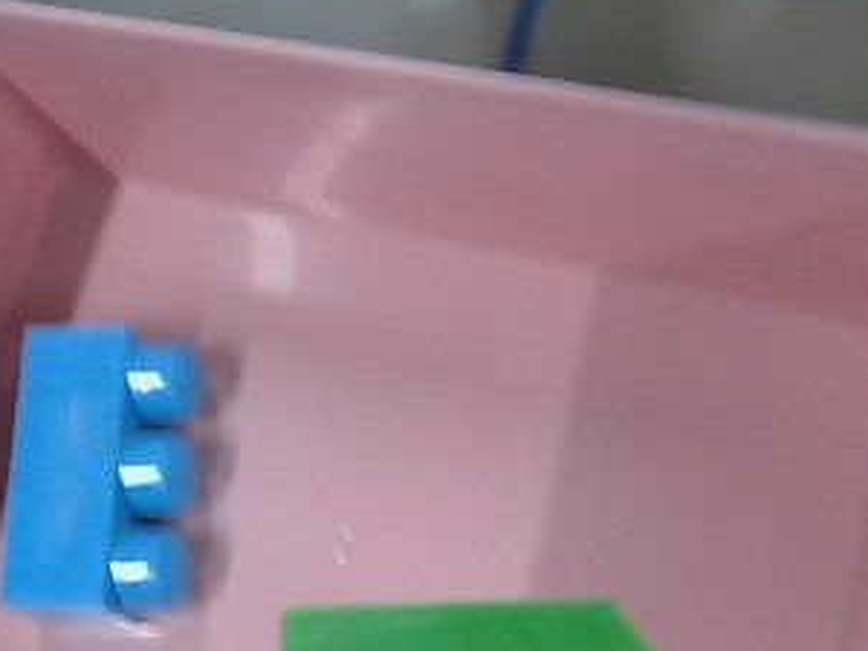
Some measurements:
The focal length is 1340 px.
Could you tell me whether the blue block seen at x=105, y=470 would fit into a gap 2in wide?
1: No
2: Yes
1

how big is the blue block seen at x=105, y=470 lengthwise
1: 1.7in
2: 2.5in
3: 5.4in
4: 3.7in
4

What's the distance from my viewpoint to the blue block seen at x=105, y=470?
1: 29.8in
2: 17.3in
2

